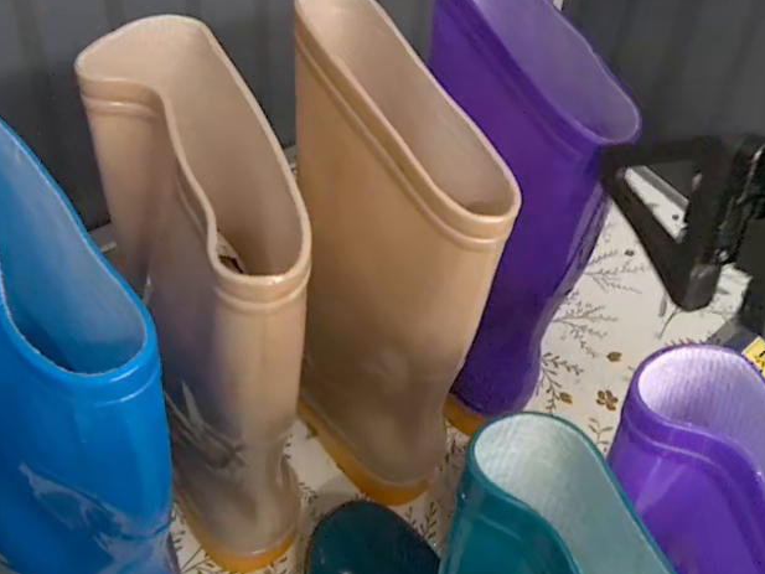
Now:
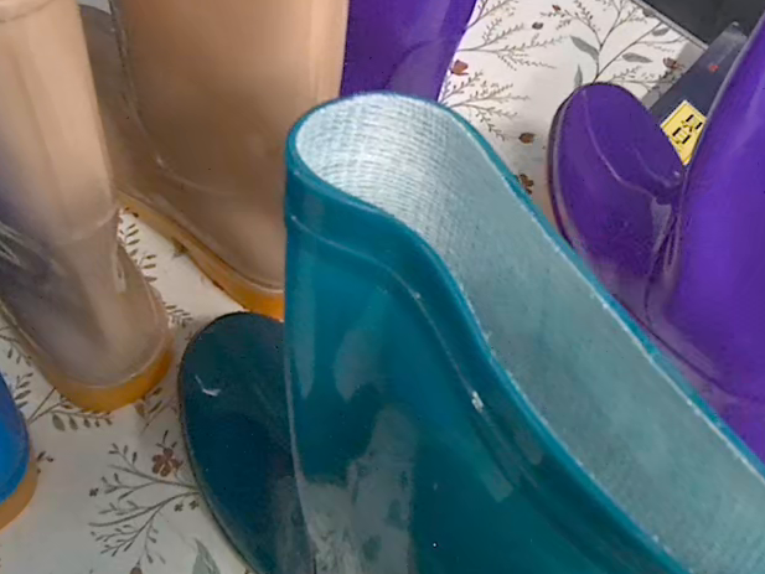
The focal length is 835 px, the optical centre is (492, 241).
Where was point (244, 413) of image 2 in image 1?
out of view
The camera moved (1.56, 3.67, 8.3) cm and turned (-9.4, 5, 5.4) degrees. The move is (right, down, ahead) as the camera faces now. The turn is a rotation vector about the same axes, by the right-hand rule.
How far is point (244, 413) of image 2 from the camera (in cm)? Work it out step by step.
Match in image 1: out of view, so can't triangulate
Estimated depth ≈ 37.6 cm
